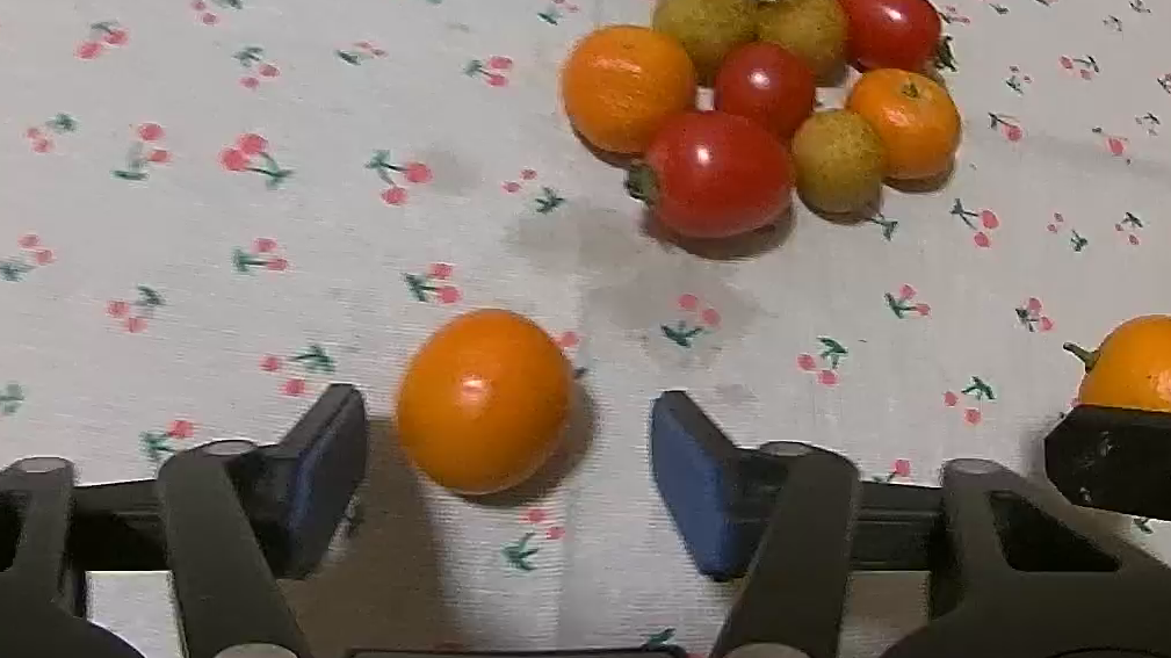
- How far is the red tomato at (715, 174) located from the cherry-print cloth at (200, 111)? [metres]
- 0.132m.
- Give your best guess for how wide the red tomato at (715, 174) is. [metres]
- 0.035m.
